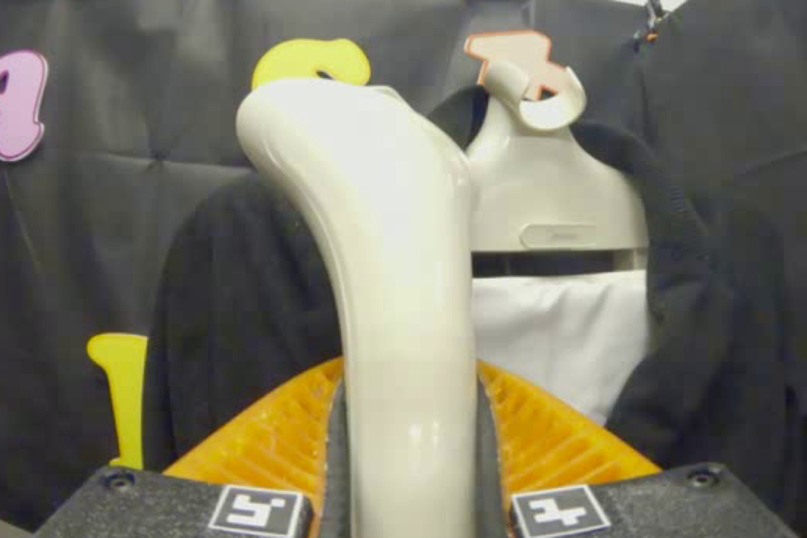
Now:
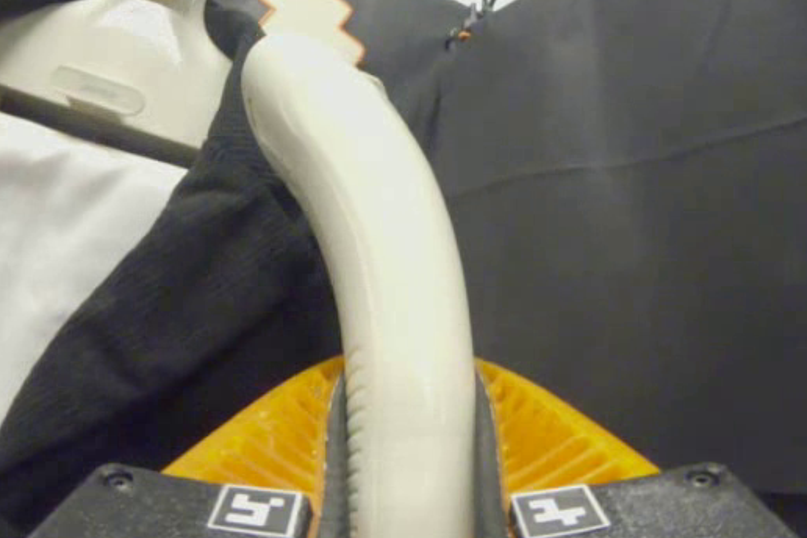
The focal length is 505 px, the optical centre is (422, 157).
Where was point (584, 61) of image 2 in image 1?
[786, 50]
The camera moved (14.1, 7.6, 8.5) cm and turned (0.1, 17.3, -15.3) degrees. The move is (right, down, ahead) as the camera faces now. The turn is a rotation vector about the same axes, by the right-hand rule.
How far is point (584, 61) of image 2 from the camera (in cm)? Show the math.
In image 1: (786, 50)
Lens distortion: too large to triangulate
Depth ≈ 55.8 cm
